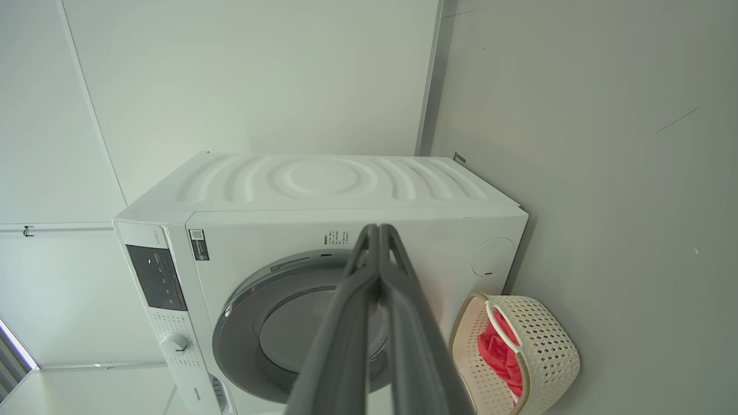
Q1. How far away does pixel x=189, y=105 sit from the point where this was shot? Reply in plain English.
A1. 67.6 centimetres from the camera.

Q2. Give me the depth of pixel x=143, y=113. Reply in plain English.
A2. 67.5 centimetres.

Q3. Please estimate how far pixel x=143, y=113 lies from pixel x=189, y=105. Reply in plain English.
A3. I'd say 11.7 centimetres.

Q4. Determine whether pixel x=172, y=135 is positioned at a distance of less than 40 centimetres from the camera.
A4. no

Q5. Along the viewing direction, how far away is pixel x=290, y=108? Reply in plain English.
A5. It's about 68.1 centimetres away.

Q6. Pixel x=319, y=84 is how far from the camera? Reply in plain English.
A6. Roughly 66.8 centimetres.

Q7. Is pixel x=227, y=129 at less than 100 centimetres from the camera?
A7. yes

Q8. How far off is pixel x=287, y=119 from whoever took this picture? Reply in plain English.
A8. Its depth is about 70.5 centimetres.

